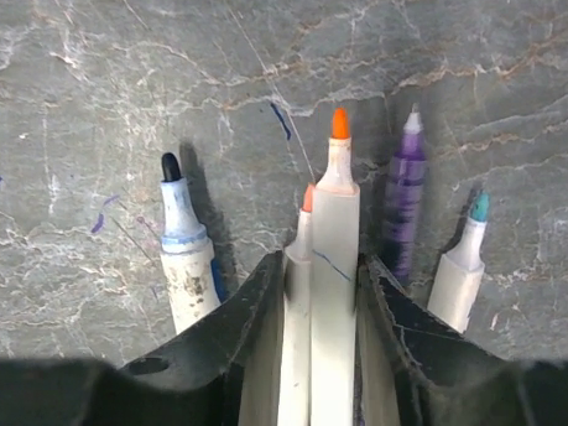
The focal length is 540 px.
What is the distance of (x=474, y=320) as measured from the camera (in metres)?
0.160

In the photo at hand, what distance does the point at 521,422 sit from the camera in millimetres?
35

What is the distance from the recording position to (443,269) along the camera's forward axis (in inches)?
5.85

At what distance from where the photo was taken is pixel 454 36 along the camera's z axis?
0.135 meters

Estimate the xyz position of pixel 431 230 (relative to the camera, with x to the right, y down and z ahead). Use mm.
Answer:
(43, 5, 151)

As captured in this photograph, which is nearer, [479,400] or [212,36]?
[479,400]

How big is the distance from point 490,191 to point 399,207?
0.027m

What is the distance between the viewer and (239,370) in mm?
74

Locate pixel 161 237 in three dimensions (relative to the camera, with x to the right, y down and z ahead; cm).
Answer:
(-3.3, 0.7, 15.1)

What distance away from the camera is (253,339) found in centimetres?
8.8

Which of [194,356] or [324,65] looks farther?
[324,65]

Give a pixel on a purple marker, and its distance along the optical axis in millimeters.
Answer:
(405, 197), 146 millimeters

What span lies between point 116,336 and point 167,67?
0.284ft

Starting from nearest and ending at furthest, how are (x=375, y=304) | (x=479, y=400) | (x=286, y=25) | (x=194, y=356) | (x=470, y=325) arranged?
(x=479, y=400) → (x=194, y=356) → (x=375, y=304) → (x=286, y=25) → (x=470, y=325)

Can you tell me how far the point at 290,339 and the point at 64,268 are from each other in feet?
0.244

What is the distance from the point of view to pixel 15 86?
0.153 metres

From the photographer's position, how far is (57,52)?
0.487ft

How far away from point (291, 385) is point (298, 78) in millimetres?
85
